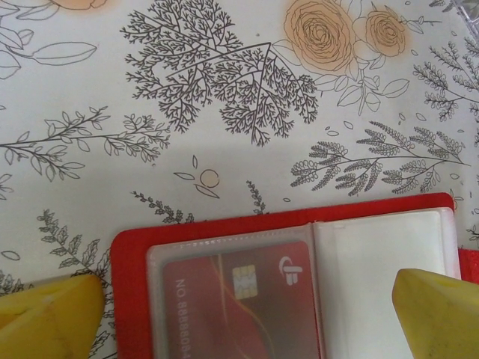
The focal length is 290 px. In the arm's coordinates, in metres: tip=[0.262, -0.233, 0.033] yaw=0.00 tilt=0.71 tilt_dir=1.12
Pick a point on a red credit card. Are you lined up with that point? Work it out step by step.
Red credit card: at (242, 304)
Going straight down, the gripper lands at: (238, 282)
Error right in the picture ≈ 0.001 m
Error up in the picture ≈ -0.008 m
Picture right, in the arm's axes = (cos(yaw), sin(yaw)) = (cos(0.00), sin(0.00)) = (1.000, 0.000)
Picture up, in the arm's axes = (-sin(yaw), cos(yaw)) = (0.000, 1.000)
Move = error right × picture right + error up × picture up = 0.001 × (1.000, 0.000) + (-0.008) × (0.000, 1.000) = (0.001, -0.008) m
Goal = tip + move = (0.262, -0.233) + (0.001, -0.008) = (0.263, -0.241) m
Length of the move = √(0.001² + (-0.008)²) = 0.008 m
Lined up (within 0.02 m)? 0.008 < 0.02, so yes
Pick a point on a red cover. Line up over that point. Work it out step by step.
Red cover: at (130, 246)
Going straight down, the gripper lands at: (238, 282)
Error right in the picture ≈ -0.037 m
Error up in the picture ≈ 0.013 m
Picture right, in the arm's axes = (cos(yaw), sin(yaw)) = (cos(0.00), sin(0.00)) = (1.000, 0.000)
Picture up, in the arm's axes = (-sin(yaw), cos(yaw)) = (0.000, 1.000)
Move = error right × picture right + error up × picture up = -0.037 × (1.000, 0.000) + 0.013 × (0.000, 1.000) = (-0.037, 0.013) m
Goal = tip + move = (0.262, -0.233) + (-0.037, 0.013) = (0.225, -0.220) m
Length of the move = √((-0.037)² + 0.013²) = 0.039 m
Lined up already (within 0.02 m)? 0.039 ≥ 0.02, so no
